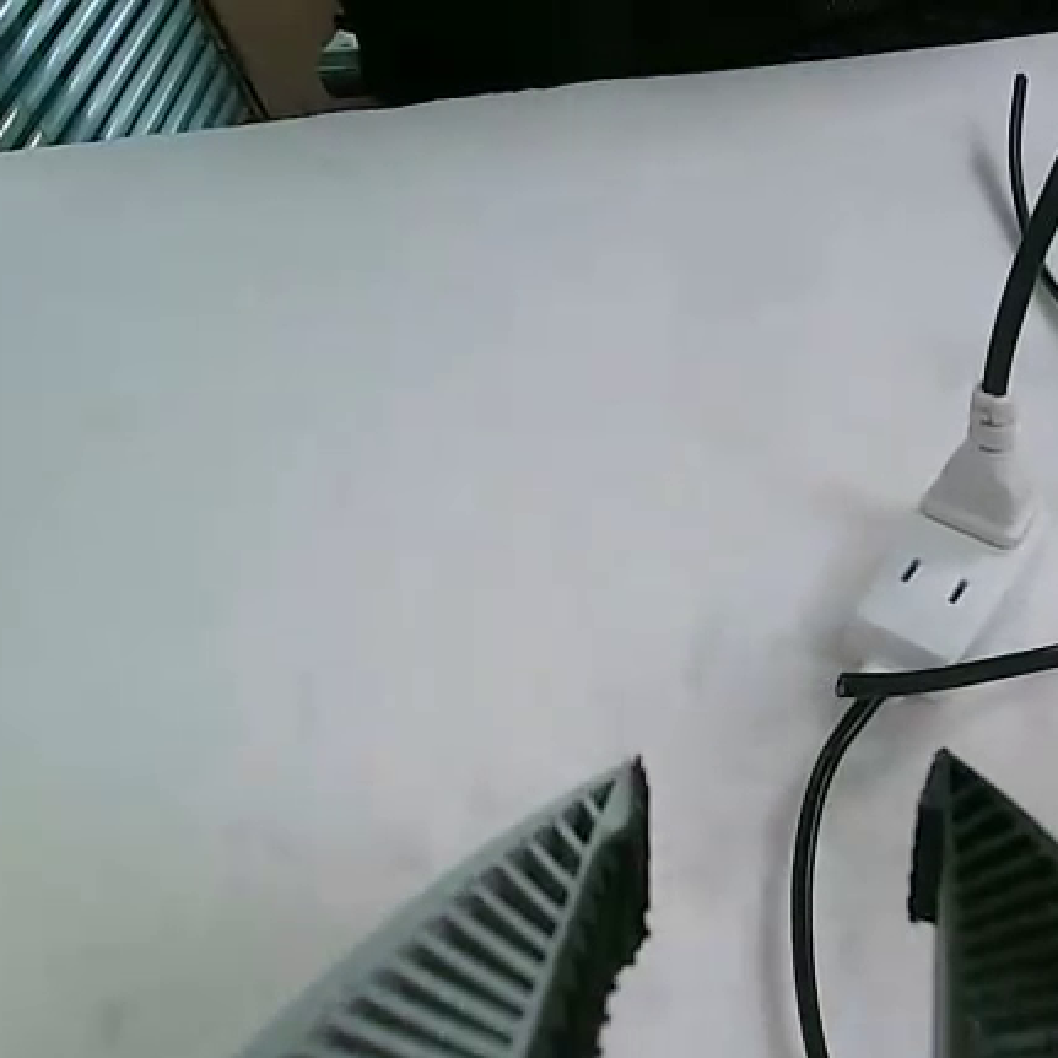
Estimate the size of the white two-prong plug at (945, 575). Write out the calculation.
Physical span ≈ 4.9 cm
Edge pixels: (892, 668), (1018, 451)
Span in the image = √((1018 - 892)² + (668 - 451)²) = 251 px
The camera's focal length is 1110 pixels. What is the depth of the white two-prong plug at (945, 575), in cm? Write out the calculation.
Depth = focal length × physical span / span in the image = 1110 × 4.9 / 251 = 21.7 cm
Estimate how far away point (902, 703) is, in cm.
22.2
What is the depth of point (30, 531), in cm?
26.4
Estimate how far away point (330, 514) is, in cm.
25.8
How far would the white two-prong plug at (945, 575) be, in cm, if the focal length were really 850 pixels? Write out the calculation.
Depth = focal length × physical span / span in the image = 850 × 4.9 / 251 = 16.6 cm
